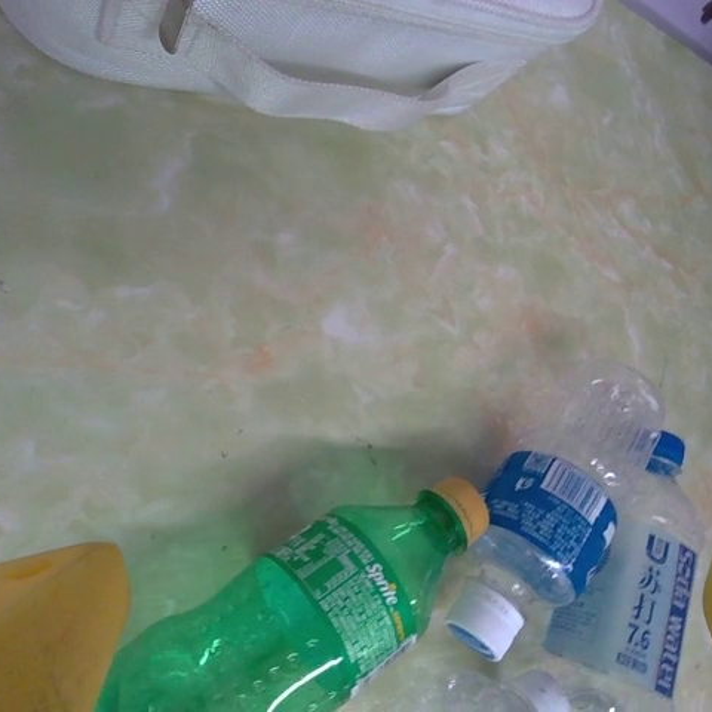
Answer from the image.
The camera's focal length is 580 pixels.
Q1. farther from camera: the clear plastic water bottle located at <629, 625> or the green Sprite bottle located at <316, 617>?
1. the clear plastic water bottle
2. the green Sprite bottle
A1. 1

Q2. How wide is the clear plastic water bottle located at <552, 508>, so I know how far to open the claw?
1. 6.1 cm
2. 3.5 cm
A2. 1

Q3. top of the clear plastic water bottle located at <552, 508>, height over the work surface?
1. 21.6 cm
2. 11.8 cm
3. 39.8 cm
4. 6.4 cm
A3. 4

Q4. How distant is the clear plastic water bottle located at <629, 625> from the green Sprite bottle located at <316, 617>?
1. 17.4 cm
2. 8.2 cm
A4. 1

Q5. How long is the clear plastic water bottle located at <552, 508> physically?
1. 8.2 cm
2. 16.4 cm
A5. 2

